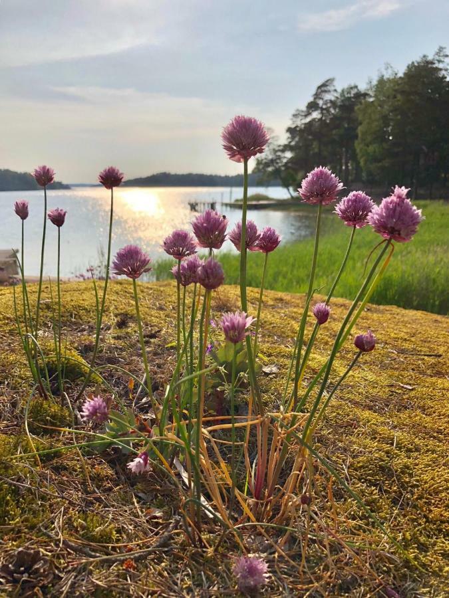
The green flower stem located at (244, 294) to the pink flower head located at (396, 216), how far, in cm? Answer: 9.8cm
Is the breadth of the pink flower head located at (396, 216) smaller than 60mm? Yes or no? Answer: yes
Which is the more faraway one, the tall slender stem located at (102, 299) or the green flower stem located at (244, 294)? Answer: the tall slender stem
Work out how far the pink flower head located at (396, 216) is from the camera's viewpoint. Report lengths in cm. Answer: 31.0cm
